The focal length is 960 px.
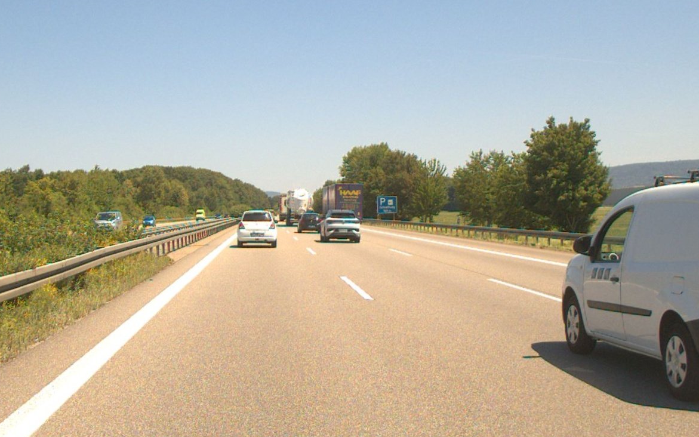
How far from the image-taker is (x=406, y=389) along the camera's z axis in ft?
27.8

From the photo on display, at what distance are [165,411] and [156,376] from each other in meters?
1.54

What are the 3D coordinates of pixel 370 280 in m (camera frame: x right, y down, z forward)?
(0.48, 1.34, 21.75)

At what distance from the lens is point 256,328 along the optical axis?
41.6 ft

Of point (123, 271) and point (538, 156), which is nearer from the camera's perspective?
point (123, 271)

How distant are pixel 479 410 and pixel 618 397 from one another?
1.42m

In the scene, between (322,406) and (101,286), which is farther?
(101,286)

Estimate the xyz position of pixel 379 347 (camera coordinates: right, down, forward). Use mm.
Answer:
(333, 1396, 11037)

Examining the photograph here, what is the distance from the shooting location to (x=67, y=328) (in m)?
12.3

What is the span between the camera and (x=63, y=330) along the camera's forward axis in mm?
12041

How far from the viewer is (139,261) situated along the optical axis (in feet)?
77.7

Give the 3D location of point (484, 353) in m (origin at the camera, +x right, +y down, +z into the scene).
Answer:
(1.48, 1.41, 10.77)

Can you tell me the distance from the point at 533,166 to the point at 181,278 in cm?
4426

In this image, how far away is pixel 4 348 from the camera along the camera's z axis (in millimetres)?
9742

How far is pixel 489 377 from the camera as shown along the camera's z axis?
9196mm

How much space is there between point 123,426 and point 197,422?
1.77 feet

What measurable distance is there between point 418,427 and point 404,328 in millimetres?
6094

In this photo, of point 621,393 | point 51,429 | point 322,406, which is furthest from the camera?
point 621,393

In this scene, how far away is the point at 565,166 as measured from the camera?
60.1m

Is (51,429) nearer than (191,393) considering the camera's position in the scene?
Yes

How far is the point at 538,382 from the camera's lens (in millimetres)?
8992

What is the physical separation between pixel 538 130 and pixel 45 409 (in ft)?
197

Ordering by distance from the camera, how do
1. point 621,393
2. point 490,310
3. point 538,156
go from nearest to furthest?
point 621,393 < point 490,310 < point 538,156
